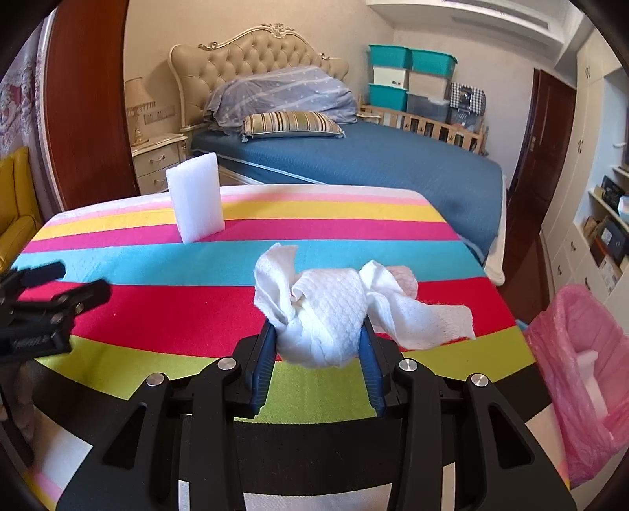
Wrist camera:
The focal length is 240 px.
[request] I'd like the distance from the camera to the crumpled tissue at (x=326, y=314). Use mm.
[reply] About 101 millimeters.
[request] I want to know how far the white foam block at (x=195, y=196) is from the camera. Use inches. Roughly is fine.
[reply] About 8 inches.
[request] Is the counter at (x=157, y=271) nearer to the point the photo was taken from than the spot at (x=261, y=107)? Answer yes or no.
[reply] Yes.
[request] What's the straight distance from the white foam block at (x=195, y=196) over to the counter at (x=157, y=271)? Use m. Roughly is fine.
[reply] About 0.08 meters.
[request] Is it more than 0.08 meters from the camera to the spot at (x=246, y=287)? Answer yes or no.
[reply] Yes.
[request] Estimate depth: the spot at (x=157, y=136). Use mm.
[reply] About 1349 millimeters.
